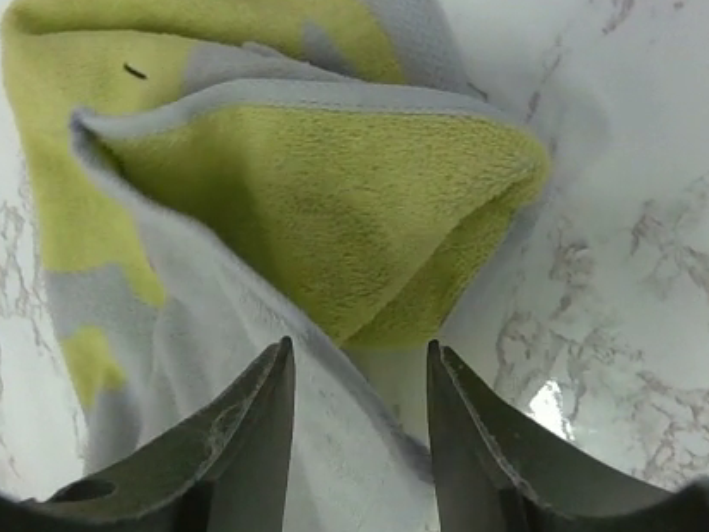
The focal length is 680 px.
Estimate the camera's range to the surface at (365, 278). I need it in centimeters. 19.6 centimeters
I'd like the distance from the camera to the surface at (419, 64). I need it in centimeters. 19.6 centimeters
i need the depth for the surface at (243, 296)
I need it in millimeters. 203 millimeters
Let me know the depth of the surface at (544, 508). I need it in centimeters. 6.3 centimeters
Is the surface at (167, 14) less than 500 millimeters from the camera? Yes
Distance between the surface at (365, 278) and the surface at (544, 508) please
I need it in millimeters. 136 millimeters
